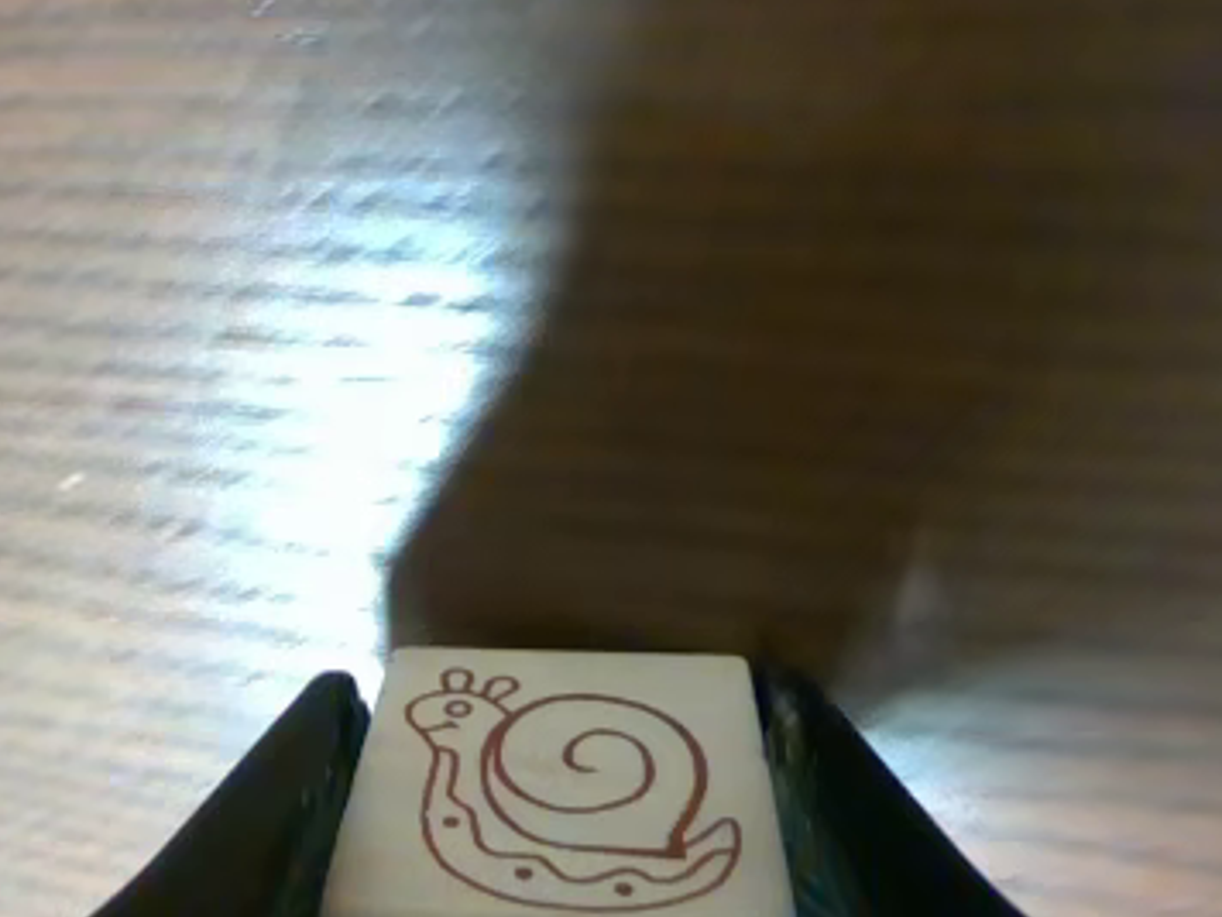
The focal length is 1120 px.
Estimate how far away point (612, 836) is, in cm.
7.6
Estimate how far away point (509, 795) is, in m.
0.079
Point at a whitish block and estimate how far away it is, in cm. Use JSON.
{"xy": [561, 846], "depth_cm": 7.5}
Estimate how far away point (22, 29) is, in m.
0.086
